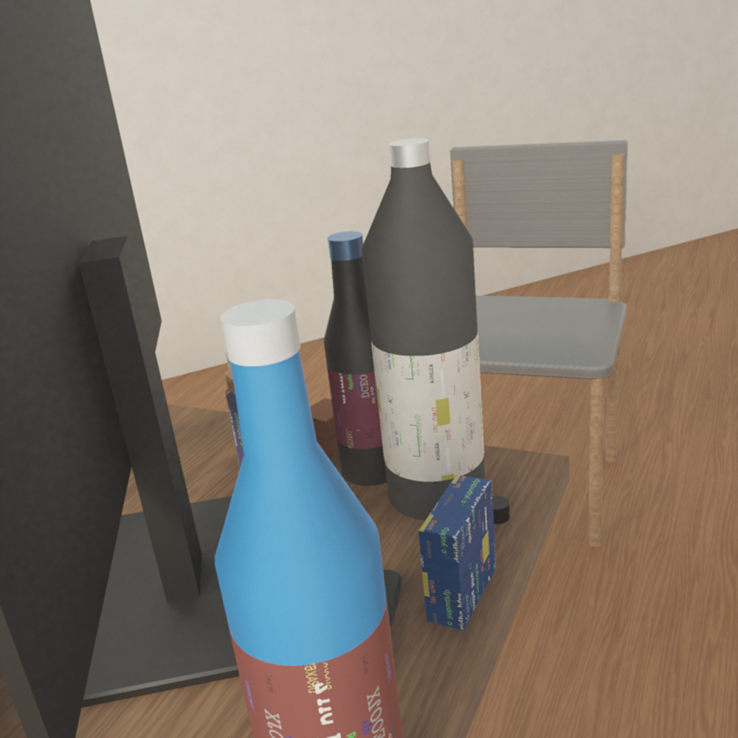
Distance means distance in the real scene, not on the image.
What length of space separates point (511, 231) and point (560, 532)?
29.55 inches

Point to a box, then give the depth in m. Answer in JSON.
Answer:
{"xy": [457, 551], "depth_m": 0.545}

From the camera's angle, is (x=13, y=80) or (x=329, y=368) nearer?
(x=13, y=80)

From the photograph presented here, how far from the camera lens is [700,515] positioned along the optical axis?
1951 millimetres

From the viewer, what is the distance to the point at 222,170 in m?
2.854

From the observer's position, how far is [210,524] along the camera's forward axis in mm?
709

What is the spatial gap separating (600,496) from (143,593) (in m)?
1.389

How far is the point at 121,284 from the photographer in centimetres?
51.8

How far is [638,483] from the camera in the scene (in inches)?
82.71

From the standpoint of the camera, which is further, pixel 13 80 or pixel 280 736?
pixel 13 80

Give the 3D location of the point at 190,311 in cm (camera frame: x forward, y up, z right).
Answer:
(298.0, 21.2, -65.4)

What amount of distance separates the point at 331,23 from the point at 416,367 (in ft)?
8.251

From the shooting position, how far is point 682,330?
2.949 metres

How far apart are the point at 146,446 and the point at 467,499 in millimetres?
229

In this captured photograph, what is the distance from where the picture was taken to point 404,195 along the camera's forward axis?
0.605m

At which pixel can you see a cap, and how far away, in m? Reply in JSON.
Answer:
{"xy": [500, 509], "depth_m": 0.677}

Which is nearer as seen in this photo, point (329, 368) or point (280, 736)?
point (280, 736)

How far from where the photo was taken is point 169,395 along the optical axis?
2888 mm

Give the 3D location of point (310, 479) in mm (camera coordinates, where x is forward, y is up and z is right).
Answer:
(344, -47, -25)
